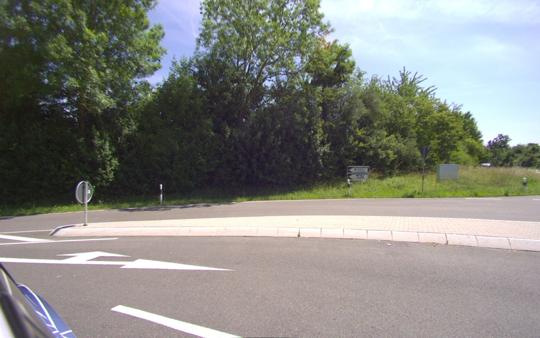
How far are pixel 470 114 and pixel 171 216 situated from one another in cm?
6898

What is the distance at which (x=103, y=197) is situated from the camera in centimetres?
1587

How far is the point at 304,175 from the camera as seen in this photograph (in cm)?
1913

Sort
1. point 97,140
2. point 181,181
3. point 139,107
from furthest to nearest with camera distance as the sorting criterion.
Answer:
point 139,107, point 181,181, point 97,140

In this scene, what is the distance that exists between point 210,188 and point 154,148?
4.14 metres

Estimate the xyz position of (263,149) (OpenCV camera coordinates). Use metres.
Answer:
(-0.17, -1.30, 19.83)

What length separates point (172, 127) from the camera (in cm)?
1768

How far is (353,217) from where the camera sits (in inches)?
329

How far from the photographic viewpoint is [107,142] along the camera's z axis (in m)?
15.6

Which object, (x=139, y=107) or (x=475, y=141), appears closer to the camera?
(x=139, y=107)

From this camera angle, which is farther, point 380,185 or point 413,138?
point 413,138

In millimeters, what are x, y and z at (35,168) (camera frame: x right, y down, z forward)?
(-12115, 11, 14731)

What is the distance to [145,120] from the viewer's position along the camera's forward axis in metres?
17.5

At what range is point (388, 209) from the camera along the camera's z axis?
36.7 ft

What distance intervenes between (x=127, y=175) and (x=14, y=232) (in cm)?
854

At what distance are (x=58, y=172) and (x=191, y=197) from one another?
7.13 meters

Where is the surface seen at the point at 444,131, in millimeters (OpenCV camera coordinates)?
(16292, -3234, 25572)

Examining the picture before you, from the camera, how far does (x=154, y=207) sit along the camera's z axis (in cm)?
1361

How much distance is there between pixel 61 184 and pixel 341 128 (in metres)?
18.0

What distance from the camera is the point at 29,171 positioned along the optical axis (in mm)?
14867

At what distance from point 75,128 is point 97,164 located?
2.47 m

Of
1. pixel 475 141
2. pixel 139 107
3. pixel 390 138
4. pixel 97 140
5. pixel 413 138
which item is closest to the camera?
pixel 97 140

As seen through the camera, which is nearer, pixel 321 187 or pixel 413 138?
pixel 321 187
